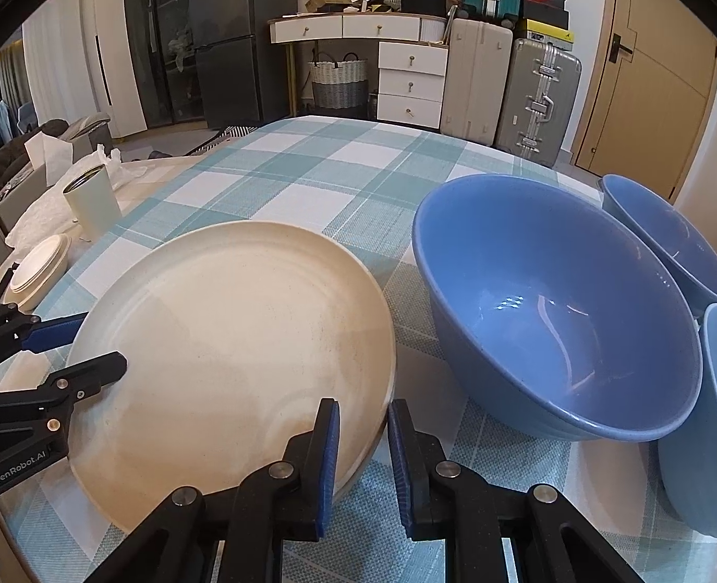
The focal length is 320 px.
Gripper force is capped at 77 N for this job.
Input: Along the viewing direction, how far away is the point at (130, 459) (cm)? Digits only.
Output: 12.7
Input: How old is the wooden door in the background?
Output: I can't tell the door's age from a photo.
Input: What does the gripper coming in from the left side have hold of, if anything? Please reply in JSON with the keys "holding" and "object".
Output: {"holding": true, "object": "cream-colored plate"}
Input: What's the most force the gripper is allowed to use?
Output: 77 N
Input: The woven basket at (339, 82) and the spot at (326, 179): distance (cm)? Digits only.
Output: 185.2
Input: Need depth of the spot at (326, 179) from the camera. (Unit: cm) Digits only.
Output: 35.9
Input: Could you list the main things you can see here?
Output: Plate, blue bowls, checkered tablecloth, suitcases, basket, desk with drawers, robot grippers
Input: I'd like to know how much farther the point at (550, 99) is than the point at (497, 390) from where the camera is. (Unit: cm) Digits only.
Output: 119.7
